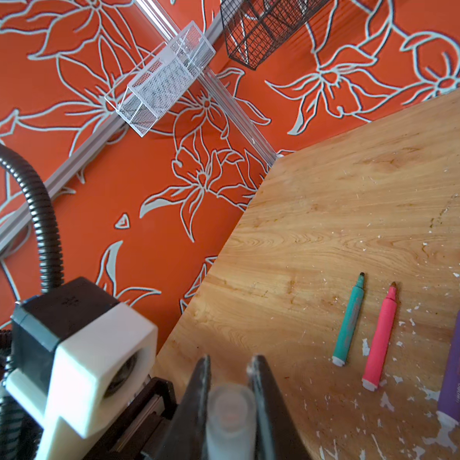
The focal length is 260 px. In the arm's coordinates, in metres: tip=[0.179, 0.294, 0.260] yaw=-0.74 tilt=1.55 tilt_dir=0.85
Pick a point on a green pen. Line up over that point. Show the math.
Green pen: at (350, 321)
Going straight down, the gripper lands at: (229, 369)
Offset right in the image: about -0.010 m (measured in the arm's xy plane; from this camera angle, the point appears right of the landing spot)
Offset up in the image: about 0.175 m
Image right, in the arm's axes = (cos(yaw), sin(yaw)) = (cos(-0.74), sin(-0.74)) = (0.738, -0.674)
Image up, in the arm's axes = (-sin(yaw), cos(yaw)) = (0.674, 0.738)
Move = offset right * image right + offset up * image up = -0.010 * (0.738, -0.674) + 0.175 * (0.674, 0.738) = (0.111, 0.136) m
Goal = tip + move = (0.179, 0.294) + (0.111, 0.136) = (0.290, 0.430) m
Length of the move = sqrt(0.111^2 + 0.136^2) = 0.176 m
Lined up already (within 0.02 m)? 0.176 >= 0.02, so no
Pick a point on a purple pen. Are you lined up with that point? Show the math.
Purple pen: at (459, 358)
Going straight down, the gripper lands at: (229, 369)
Offset right in the image: about 0.064 m
Offset up in the image: about 0.089 m
Image right, in the arm's axes = (cos(yaw), sin(yaw)) = (cos(-0.74), sin(-0.74)) = (0.738, -0.674)
Image up, in the arm's axes = (-sin(yaw), cos(yaw)) = (0.674, 0.738)
Move = offset right * image right + offset up * image up = 0.064 * (0.738, -0.674) + 0.089 * (0.674, 0.738) = (0.107, 0.023) m
Goal = tip + move = (0.179, 0.294) + (0.107, 0.023) = (0.286, 0.317) m
Length of the move = sqrt(0.107^2 + 0.023^2) = 0.109 m
Lined up (within 0.02 m)? 0.109 >= 0.02, so no
